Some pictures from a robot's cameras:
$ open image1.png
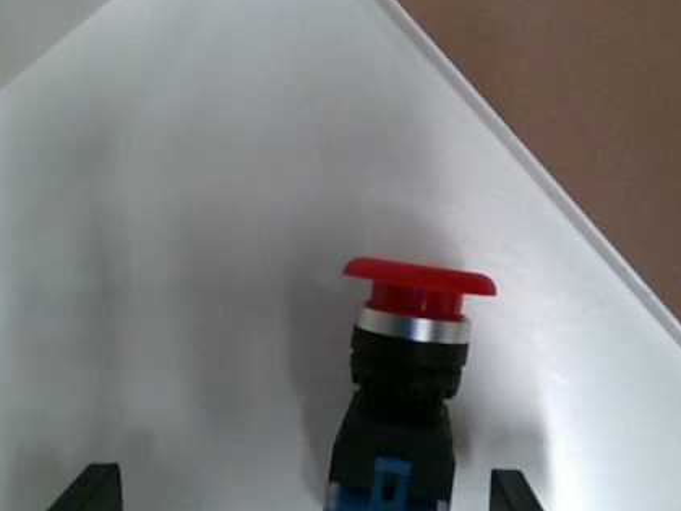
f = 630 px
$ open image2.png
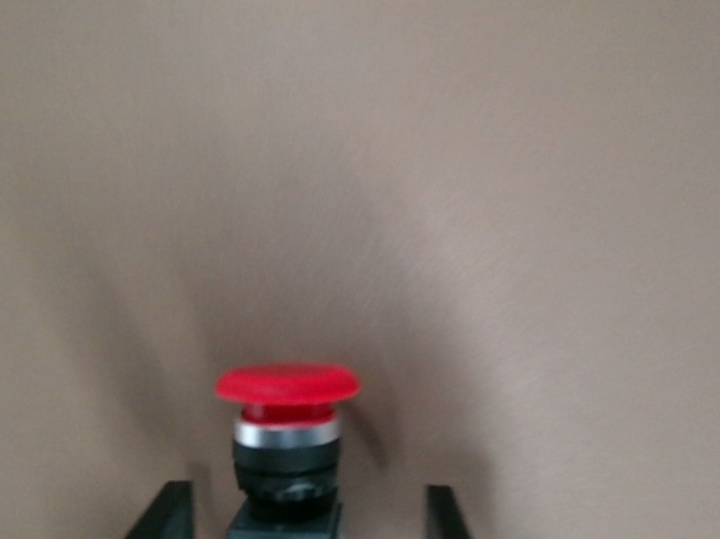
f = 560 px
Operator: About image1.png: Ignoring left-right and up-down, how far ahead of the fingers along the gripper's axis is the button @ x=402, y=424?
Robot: 17 mm.
